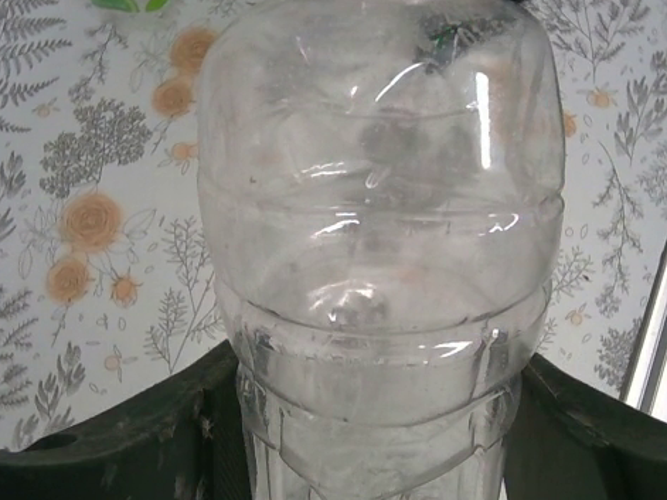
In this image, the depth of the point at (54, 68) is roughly 17 in.
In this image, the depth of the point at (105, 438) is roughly 3 in.
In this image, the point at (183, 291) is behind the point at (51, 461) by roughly 12 in.
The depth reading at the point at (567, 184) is 16 in.
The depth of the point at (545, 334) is 15 in.
